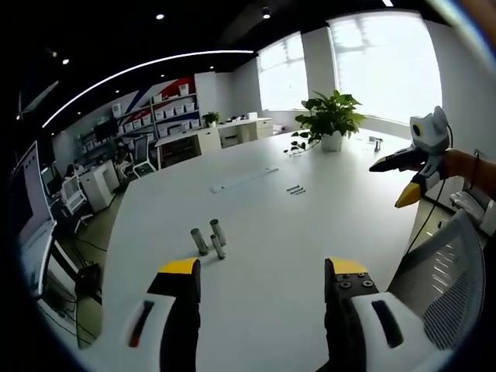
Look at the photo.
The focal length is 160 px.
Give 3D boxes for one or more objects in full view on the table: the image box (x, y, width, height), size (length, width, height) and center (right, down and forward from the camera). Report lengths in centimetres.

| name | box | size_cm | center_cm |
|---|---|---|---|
| metal cylinder | [191, 228, 17, 28] | [2.3, 1.2, 6.4] | [-10.3, 12.2, 32.5] |

